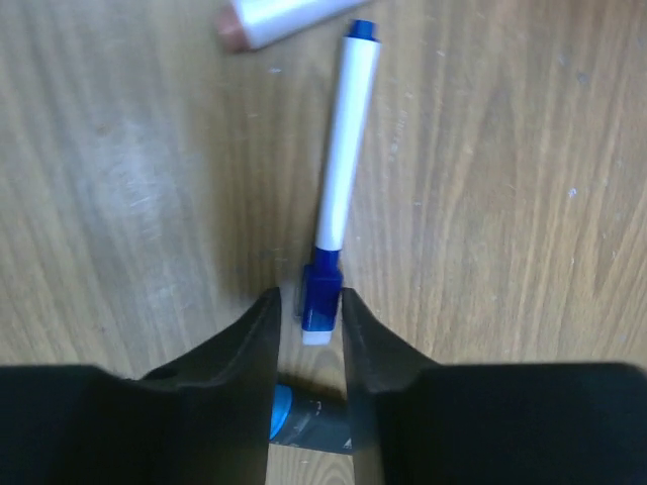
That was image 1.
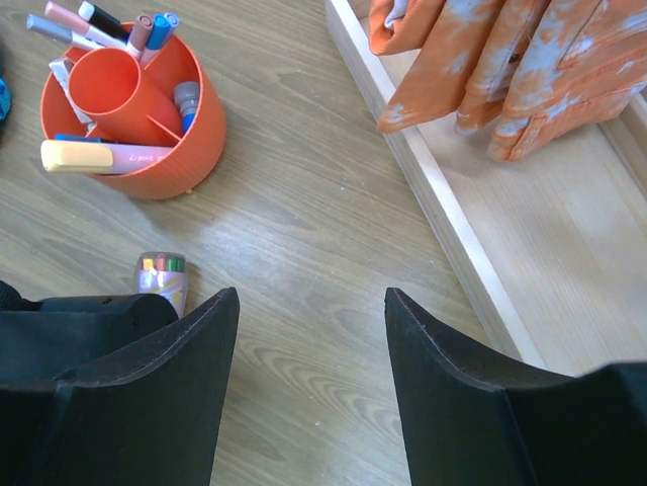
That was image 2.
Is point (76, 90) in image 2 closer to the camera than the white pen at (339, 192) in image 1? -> no
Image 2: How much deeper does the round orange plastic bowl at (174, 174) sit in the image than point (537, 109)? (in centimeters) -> 5.8 cm
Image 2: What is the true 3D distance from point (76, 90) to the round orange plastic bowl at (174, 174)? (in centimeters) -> 10.1 cm
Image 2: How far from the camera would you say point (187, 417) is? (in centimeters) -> 9.6 cm
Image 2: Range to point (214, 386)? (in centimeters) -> 11.7 cm
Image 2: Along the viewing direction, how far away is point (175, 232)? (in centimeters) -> 41.8 cm
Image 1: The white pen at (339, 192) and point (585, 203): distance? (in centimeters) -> 11.1 cm
